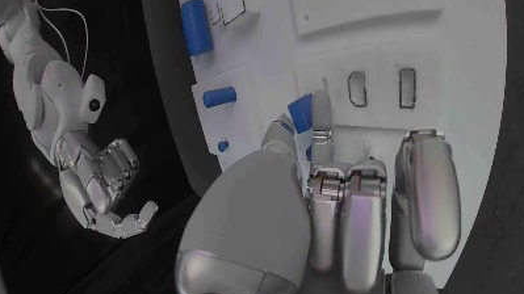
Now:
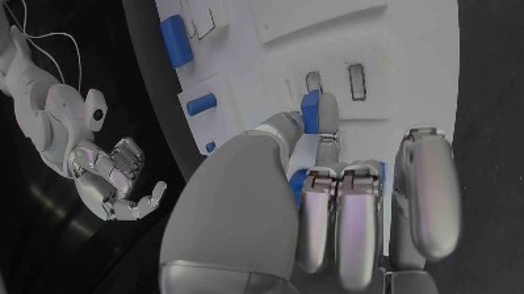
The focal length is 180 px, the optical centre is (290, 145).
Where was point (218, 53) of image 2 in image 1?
[243, 43]
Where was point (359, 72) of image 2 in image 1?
[410, 78]
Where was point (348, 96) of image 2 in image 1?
[395, 103]
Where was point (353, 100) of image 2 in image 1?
[401, 108]
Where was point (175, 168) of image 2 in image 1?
[180, 168]
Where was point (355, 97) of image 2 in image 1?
[402, 105]
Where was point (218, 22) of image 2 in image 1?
[250, 7]
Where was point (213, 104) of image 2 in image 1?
[232, 98]
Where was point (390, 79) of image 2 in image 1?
[441, 89]
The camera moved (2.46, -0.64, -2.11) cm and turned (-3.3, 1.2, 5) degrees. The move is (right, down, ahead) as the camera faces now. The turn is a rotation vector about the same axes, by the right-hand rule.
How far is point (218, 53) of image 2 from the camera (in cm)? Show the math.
In image 1: (243, 43)
Lens distortion: too large to triangulate
Depth by eye ~ 20.5 cm
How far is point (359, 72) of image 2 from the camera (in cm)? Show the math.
In image 1: (410, 78)
Lens distortion: too large to triangulate
Depth by eye ~ 12.4 cm
